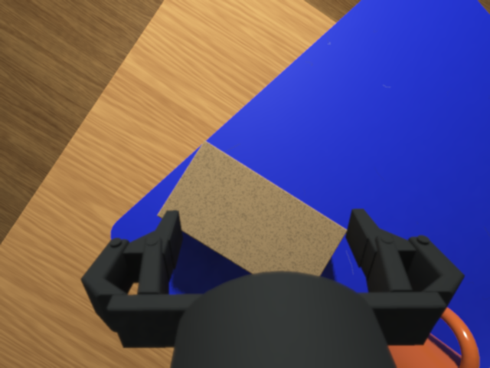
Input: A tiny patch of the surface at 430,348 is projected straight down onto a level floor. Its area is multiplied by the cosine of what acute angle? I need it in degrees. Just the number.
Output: 90
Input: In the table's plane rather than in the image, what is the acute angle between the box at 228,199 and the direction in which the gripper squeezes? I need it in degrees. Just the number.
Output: 32
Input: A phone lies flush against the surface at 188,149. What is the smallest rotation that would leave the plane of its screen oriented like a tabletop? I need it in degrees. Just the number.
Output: 1
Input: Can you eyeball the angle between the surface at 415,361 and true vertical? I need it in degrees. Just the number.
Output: 0
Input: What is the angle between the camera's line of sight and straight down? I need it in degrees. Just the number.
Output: 3
